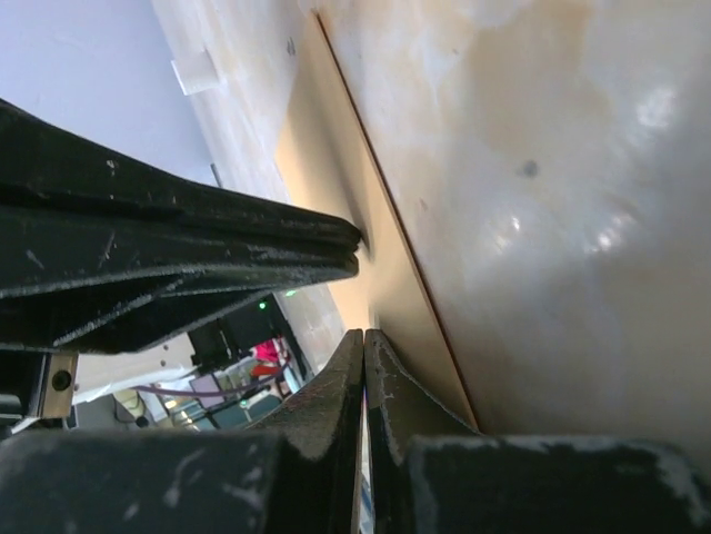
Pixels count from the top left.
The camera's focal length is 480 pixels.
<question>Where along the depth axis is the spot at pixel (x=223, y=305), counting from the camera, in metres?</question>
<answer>0.137 m</answer>
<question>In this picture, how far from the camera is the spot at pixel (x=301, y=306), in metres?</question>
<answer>0.368 m</answer>
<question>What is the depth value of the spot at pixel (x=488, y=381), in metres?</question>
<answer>0.087 m</answer>
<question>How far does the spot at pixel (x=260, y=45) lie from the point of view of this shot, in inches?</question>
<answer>5.7 in</answer>
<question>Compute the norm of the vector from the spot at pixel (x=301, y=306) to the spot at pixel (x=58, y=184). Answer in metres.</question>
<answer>0.276 m</answer>
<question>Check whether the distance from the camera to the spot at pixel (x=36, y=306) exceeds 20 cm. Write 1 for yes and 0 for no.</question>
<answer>0</answer>
